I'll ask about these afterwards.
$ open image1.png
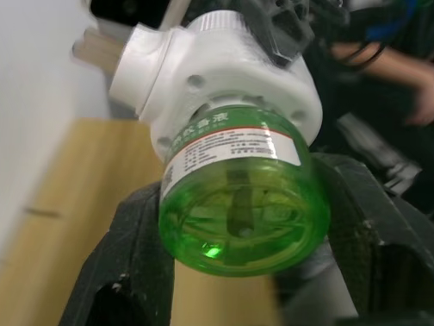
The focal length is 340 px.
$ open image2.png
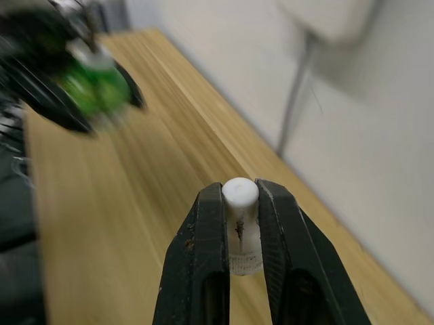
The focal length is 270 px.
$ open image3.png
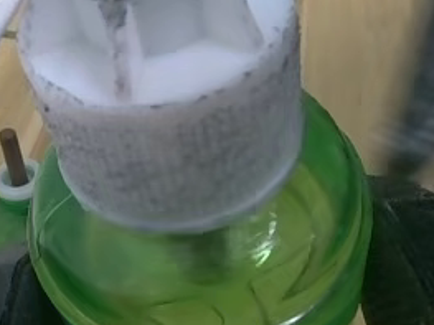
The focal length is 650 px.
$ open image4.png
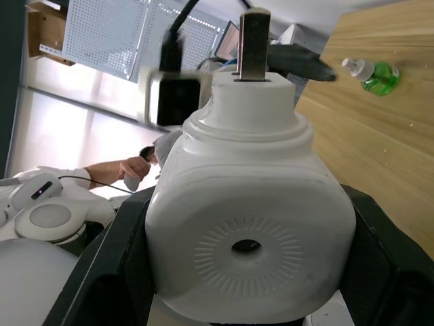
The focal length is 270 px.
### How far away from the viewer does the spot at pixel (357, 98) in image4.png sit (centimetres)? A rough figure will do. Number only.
48

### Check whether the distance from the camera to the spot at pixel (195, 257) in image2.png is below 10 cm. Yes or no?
Yes

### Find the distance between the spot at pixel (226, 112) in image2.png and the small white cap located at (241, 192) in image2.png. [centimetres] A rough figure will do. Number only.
37

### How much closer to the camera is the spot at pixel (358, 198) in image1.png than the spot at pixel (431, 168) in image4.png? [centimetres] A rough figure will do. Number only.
25

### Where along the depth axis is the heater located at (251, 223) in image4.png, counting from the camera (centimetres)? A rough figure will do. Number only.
7

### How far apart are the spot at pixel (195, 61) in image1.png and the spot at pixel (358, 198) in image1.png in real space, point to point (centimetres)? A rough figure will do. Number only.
6

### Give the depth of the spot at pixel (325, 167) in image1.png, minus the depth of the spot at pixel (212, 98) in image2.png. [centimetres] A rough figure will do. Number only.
-39

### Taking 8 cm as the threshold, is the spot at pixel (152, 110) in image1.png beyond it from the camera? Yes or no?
Yes

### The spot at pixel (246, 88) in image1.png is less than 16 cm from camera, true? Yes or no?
Yes

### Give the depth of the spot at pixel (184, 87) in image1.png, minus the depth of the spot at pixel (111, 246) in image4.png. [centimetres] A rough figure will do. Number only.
4

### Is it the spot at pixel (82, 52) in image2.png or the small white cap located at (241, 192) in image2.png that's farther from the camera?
spot at pixel (82, 52) in image2.png

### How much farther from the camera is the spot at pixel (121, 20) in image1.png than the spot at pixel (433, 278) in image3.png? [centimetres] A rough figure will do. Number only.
9

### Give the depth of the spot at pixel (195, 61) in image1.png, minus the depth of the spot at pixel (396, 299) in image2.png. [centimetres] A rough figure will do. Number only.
-17

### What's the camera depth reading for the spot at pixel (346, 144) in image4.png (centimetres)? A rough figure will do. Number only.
48

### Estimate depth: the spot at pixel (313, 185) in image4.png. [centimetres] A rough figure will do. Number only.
6

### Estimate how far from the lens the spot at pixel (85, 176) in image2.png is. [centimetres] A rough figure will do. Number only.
35

